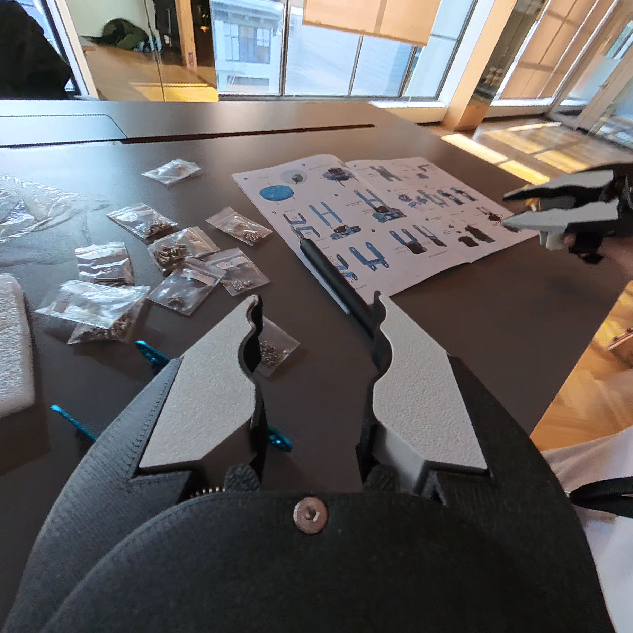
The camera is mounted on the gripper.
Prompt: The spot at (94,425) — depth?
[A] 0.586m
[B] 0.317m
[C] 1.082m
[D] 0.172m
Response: [D] 0.172m

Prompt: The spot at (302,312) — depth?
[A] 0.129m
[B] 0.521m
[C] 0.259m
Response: [C] 0.259m

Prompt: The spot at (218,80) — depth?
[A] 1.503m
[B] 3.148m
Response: [B] 3.148m

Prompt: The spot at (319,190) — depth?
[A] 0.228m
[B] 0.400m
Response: [B] 0.400m

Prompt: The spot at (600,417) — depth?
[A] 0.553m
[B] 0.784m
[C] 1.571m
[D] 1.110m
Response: [C] 1.571m

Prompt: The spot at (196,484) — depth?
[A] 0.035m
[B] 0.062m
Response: [B] 0.062m

